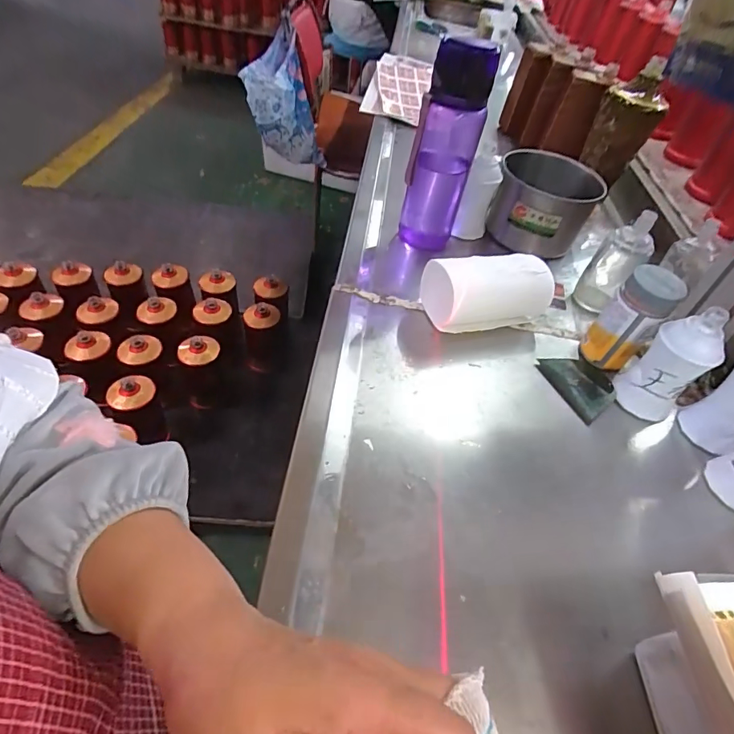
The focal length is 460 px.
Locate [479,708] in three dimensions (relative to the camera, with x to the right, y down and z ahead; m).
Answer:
(0.044, 0.134, 0.180)

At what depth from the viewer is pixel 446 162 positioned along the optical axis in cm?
58.1

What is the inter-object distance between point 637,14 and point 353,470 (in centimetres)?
144.9

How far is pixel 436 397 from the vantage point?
0.443 metres

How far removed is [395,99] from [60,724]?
0.993 metres

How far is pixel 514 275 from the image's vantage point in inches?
19.31

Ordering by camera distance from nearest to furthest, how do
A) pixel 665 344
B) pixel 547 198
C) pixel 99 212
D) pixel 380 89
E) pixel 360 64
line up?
pixel 665 344, pixel 547 198, pixel 380 89, pixel 99 212, pixel 360 64

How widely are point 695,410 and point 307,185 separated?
1.986 meters

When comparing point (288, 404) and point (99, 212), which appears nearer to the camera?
point (288, 404)

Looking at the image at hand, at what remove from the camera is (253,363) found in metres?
1.164

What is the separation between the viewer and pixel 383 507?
354 mm

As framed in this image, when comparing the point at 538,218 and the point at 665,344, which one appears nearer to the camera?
the point at 665,344

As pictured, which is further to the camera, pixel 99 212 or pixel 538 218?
pixel 99 212

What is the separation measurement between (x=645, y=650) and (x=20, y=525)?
37.2 centimetres

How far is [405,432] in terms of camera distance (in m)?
0.411

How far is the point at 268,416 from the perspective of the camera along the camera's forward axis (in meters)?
1.078

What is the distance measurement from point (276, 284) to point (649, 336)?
0.866 metres

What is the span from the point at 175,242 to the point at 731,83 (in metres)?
1.778

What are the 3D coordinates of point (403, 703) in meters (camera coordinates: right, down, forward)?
(0.013, 0.121, 0.165)

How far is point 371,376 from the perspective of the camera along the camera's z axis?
1.449ft

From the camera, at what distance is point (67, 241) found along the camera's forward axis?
1.676 metres

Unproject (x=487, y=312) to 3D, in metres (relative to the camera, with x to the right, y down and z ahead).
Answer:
(0.132, -0.060, 0.506)

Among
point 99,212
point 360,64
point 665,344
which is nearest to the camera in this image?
point 665,344
